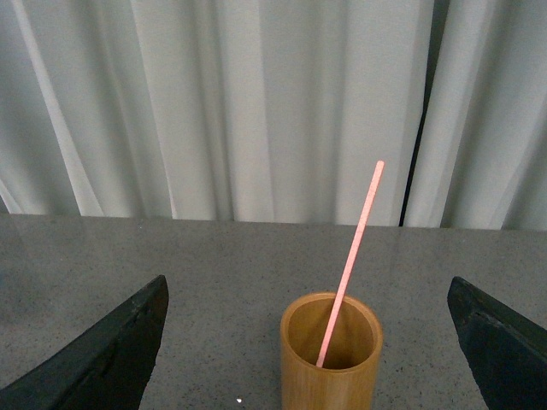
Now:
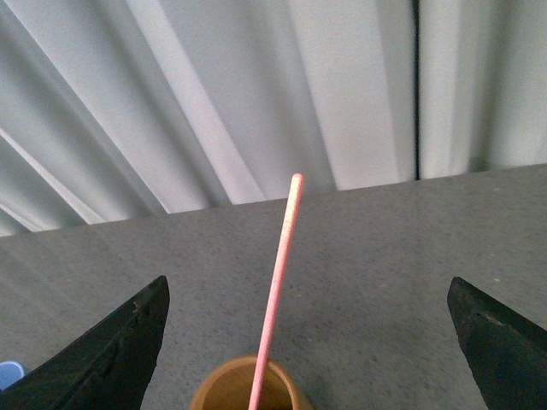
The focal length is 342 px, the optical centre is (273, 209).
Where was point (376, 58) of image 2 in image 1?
[399, 121]
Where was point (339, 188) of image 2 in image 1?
[339, 223]
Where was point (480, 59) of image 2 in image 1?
[462, 142]
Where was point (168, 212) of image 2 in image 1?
[175, 217]
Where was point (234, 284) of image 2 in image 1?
[250, 280]
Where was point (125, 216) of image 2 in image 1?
[127, 214]
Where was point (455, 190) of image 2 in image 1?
[432, 237]
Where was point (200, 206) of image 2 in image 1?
[209, 217]
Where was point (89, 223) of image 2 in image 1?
[83, 214]
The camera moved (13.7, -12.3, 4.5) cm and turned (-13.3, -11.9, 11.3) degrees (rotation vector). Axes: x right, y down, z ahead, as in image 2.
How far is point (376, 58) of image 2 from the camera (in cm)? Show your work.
Same point in image 1: (399, 121)
Lens distortion: small
Corrected for the turn = (399, 121) rotated by (13.3, 11.9, -11.3) degrees = (473, -24)
Disparity in x = 473 - 376 = 97 px
Pixels from centre = 473 - 273 = 200 px
Depth = (focal length × move right - pixels from centre × move ahead) / disparity = (342 × 13.7 - 200 × 4.5) / 97 = (4685.4 - 900) / 97 = 3785.4 / 97 = 39.0 cm
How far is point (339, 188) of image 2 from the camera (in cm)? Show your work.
Same point in image 1: (339, 223)
Lens distortion: small
Corrected for the turn = (339, 223) rotated by (13.3, 11.9, -11.3) degrees = (413, 119)
Disparity in x = 413 - 339 = 74 px
Pixels from centre = 413 - 273 = 140 px
Depth = (focal length × move right - pixels from centre × move ahead) / disparity = (342 × 13.7 - 140 × 4.5) / 74 = (4685.4 - 630) / 74 = 4055.4 / 74 = 54.8 cm
